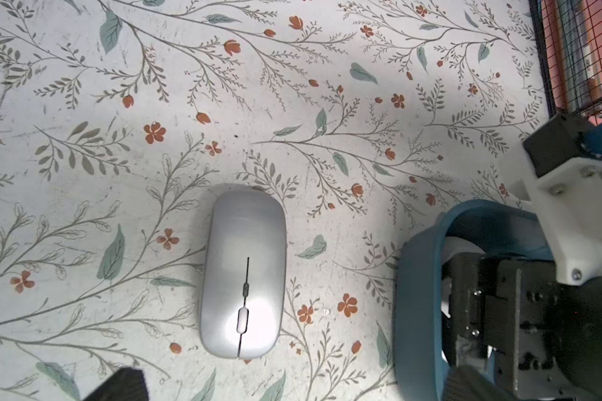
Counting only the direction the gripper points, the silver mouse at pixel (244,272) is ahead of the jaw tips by 11 centimeters.
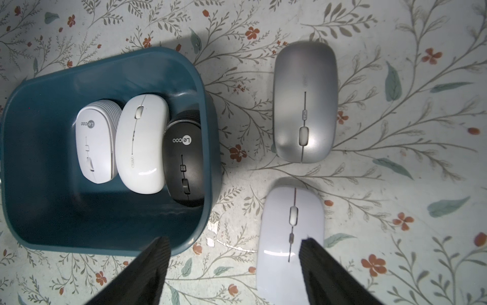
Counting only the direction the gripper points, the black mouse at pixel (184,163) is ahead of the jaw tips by 8 centimeters.
